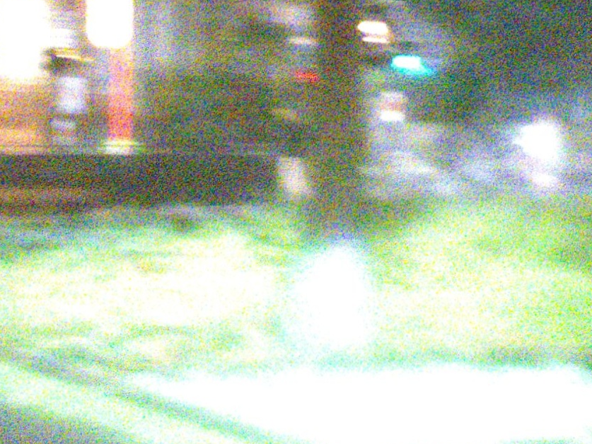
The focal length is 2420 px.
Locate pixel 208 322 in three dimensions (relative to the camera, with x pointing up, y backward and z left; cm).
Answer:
(-55, -1336, 48)

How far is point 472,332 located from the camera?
13.2 meters

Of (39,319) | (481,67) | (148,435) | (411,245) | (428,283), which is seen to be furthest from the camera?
(481,67)

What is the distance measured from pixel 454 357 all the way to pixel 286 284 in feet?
4.47

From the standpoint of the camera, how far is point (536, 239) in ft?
57.6

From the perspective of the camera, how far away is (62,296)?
13.5 metres

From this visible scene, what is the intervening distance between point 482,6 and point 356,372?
194 feet

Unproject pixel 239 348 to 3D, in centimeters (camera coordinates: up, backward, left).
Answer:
(-68, -1300, 30)

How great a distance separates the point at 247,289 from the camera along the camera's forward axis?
1403cm

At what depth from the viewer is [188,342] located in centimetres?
1330

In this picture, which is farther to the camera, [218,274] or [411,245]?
[411,245]

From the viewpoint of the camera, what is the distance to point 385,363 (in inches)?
496

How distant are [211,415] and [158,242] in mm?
4582

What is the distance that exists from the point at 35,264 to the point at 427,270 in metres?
2.73

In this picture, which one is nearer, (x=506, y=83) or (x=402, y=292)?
(x=402, y=292)

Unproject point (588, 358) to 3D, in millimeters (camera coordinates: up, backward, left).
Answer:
(-731, -13090, -1580)

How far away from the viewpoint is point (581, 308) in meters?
14.0

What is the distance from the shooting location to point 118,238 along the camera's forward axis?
51.4ft

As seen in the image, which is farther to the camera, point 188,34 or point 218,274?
point 188,34

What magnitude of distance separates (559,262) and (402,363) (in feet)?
11.6

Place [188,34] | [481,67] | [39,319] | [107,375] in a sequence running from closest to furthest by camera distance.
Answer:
[107,375] < [39,319] < [188,34] < [481,67]

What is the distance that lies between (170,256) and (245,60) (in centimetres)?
5282

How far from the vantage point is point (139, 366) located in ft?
40.8
